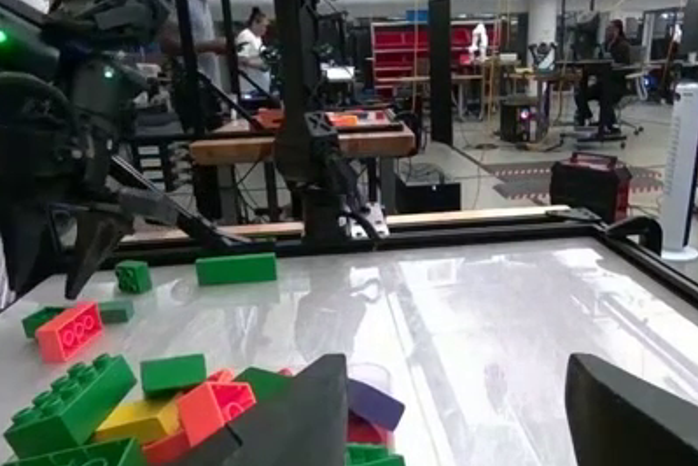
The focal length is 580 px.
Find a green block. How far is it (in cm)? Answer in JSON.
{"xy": [55, 426], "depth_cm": 25.5}
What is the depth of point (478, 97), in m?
4.64
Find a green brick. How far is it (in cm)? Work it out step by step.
Location: (245, 268)
Edge pixels: (196, 272), (275, 266)
Span in the image = √((275 - 196)² + (272 - 266)²) = 79 px
Actual span ≈ 9.1 cm
Distance from the camera = focal length · actual span / span in the image = 580 · 9.1 / 79 = 66.8 cm
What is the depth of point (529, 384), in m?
0.44
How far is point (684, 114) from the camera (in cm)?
267.9
